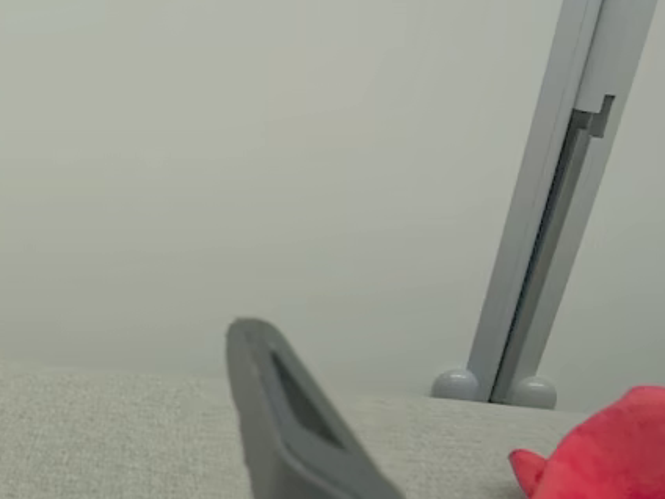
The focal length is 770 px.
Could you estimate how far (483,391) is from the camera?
2.603ft

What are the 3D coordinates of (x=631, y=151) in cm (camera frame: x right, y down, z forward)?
(23.5, -7.9, 72.6)

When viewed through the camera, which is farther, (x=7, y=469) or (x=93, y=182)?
(x=93, y=182)

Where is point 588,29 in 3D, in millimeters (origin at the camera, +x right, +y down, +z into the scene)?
(193, -172, 691)

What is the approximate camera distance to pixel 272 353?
0.10m

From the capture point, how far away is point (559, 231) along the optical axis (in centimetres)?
74.8

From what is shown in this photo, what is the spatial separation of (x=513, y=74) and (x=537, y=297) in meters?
0.20

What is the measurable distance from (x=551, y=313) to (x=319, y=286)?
20.7 cm

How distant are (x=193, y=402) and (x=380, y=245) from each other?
33.2cm

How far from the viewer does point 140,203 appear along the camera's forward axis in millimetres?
677

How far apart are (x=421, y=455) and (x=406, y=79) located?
1.200 feet

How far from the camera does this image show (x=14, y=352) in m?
0.71

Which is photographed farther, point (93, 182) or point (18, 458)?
point (93, 182)

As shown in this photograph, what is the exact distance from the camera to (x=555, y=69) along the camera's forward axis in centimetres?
69.5

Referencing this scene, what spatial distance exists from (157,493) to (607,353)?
563mm

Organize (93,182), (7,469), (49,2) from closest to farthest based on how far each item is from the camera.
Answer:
1. (7,469)
2. (49,2)
3. (93,182)

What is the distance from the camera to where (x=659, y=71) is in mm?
704

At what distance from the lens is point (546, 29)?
2.231 feet

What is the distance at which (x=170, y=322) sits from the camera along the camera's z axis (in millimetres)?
721

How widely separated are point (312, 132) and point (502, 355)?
283mm

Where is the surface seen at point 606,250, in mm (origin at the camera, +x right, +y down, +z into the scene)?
(226, 2, 755)

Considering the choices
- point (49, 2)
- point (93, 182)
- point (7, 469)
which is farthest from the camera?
point (93, 182)

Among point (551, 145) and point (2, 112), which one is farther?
point (551, 145)
